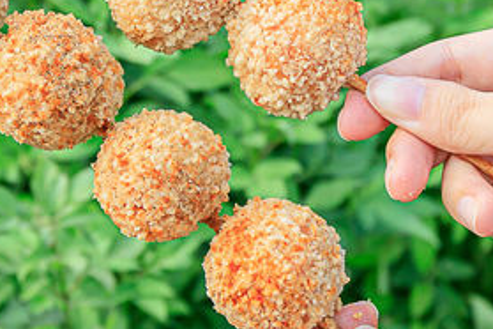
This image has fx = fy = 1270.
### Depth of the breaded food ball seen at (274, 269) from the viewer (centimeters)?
Roughly 38.0 cm

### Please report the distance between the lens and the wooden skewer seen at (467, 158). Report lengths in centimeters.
Roughly 43.0 cm

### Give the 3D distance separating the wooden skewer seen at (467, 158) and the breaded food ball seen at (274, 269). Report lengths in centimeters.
Roughly 9.1 cm

